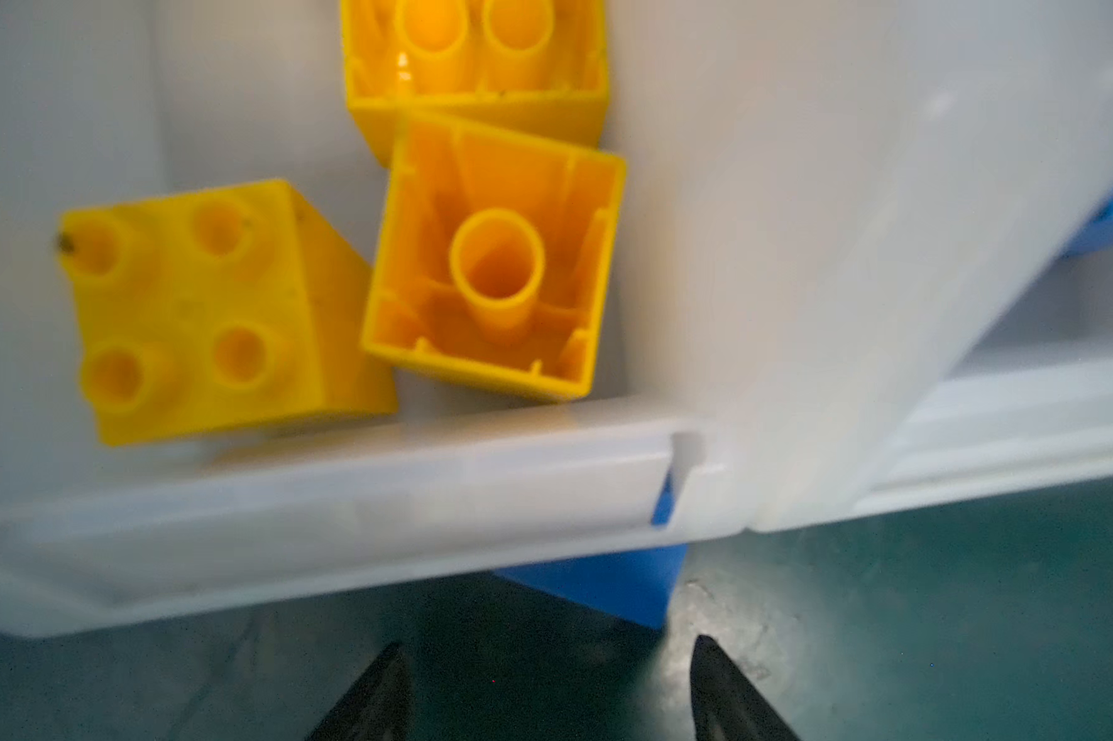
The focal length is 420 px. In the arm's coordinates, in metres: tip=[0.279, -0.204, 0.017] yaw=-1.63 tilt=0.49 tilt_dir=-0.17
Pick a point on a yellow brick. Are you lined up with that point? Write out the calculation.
Yellow brick: pixel (218, 281)
Where the gripper would land: (543, 627)
Offset right in the image ~ -0.048 m
Offset up in the image ~ 0.067 m
Image right, in the arm's axes = (cos(yaw), sin(yaw)) = (cos(-1.63), sin(-1.63)) = (-0.059, -0.998)
Image up, in the arm's axes = (-sin(yaw), cos(yaw)) = (0.998, -0.059)
Move = offset right * image right + offset up * image up = -0.048 * (-0.059, -0.998) + 0.067 * (0.998, -0.059) = (0.070, 0.044) m
Target = tip + move = (0.279, -0.204) + (0.070, 0.044) = (0.349, -0.160) m
Distance to move = sqrt(0.070**2 + 0.044**2) = 0.083 m
Lined up (within 0.02 m)? 0.083 >= 0.02, so no
